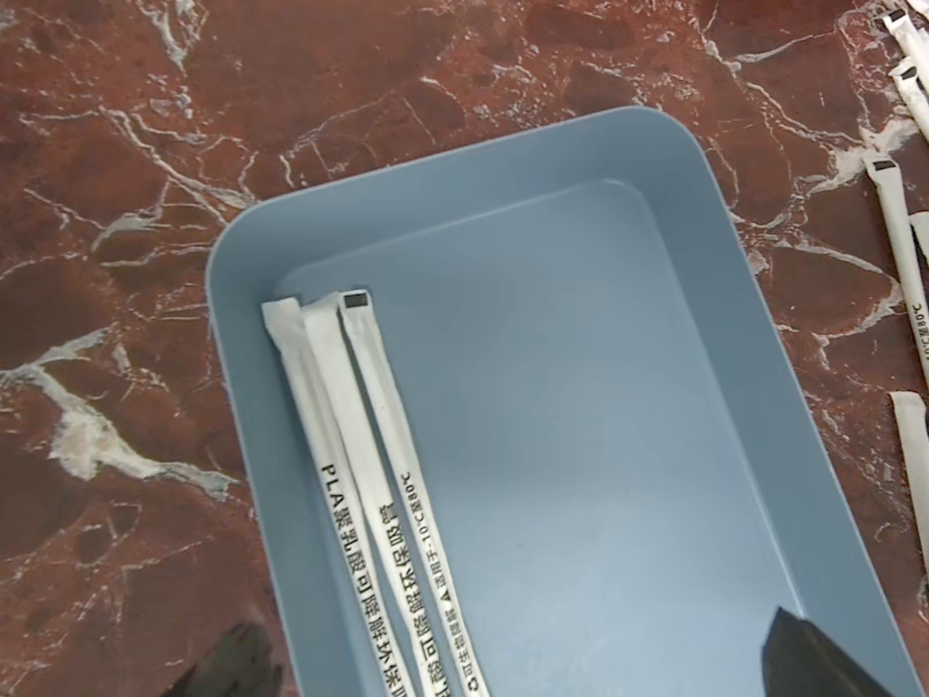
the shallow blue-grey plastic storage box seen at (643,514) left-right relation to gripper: Right
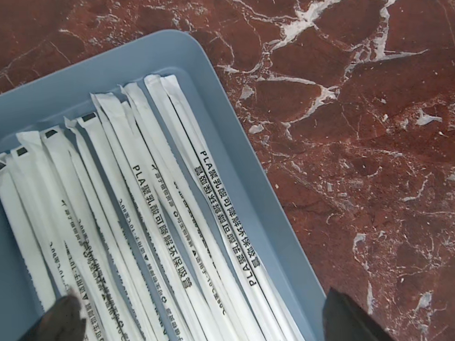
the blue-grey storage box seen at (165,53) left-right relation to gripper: Left
